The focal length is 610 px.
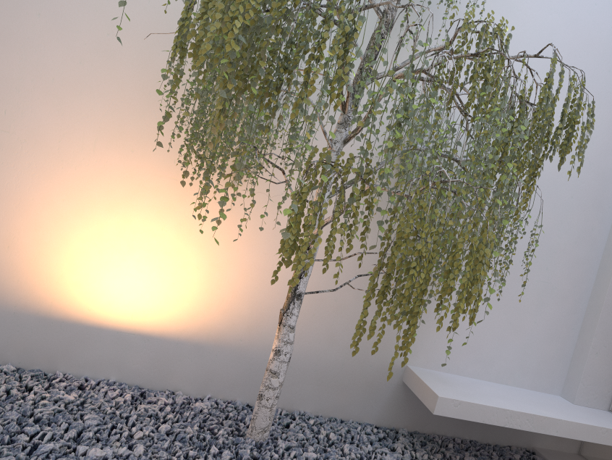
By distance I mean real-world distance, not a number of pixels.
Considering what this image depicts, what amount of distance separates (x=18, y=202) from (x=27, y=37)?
0.81 meters

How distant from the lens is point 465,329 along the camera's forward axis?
12.5 feet

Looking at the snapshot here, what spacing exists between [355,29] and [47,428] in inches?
80.0

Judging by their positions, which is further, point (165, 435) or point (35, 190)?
point (35, 190)

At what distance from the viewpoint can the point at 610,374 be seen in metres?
3.73

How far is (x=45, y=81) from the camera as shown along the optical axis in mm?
3561

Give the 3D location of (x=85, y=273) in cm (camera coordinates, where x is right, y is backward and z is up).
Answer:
(-113, -361, -24)

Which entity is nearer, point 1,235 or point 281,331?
point 281,331

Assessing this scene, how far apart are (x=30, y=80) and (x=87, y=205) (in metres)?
0.66

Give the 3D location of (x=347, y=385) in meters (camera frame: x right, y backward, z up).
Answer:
(0.26, -3.75, -0.96)

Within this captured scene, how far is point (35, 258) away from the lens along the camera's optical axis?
3.58 meters

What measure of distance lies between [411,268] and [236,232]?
162 centimetres

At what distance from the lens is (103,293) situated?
362cm

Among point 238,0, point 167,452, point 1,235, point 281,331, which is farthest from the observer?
point 1,235

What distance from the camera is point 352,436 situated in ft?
11.4

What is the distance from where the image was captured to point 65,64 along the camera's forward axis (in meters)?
3.57

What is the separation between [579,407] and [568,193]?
144 cm

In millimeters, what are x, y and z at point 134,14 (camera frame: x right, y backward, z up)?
(-865, -3586, 1096)

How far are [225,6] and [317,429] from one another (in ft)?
7.60

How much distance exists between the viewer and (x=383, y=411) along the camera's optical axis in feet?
12.4

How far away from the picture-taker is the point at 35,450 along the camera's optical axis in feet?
8.50

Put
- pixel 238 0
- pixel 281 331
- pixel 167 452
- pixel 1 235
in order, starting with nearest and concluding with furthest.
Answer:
pixel 238 0 < pixel 167 452 < pixel 281 331 < pixel 1 235

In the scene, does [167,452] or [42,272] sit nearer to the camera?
[167,452]
